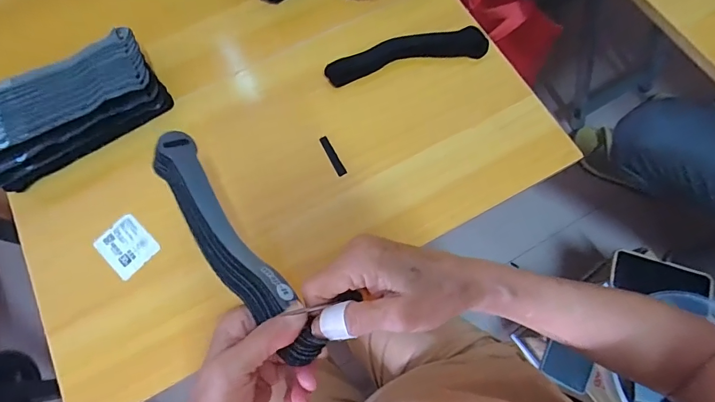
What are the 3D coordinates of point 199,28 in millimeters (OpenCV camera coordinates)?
(-212, -231, 536)

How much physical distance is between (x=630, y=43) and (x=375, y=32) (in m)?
0.814

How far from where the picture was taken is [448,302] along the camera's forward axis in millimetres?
246

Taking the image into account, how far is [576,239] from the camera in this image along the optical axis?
3.100ft

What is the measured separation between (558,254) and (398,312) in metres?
0.841

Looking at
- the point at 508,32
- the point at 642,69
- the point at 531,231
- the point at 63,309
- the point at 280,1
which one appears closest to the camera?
the point at 63,309

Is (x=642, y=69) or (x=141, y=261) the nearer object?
(x=141, y=261)

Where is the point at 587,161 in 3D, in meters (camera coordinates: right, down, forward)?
(0.566, -0.098, 0.985)

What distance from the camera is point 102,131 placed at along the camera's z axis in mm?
458

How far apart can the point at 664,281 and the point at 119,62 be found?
902mm

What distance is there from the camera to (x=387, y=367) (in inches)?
19.23

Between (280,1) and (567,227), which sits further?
(567,227)

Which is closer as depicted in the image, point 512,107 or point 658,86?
point 512,107

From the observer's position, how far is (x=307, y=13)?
1.734ft

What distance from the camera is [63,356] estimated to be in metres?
0.402

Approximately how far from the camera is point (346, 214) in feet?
1.443

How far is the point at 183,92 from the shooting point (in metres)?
0.499

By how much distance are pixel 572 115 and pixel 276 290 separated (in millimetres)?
989

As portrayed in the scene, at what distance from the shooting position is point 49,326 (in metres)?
0.409

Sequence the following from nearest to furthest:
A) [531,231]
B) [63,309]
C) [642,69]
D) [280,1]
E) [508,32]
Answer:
[63,309] → [280,1] → [508,32] → [531,231] → [642,69]

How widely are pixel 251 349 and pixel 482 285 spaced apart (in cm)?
14.5

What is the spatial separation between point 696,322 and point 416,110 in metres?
0.329

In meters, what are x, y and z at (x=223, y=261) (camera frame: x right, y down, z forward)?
(-0.092, 0.041, 0.274)
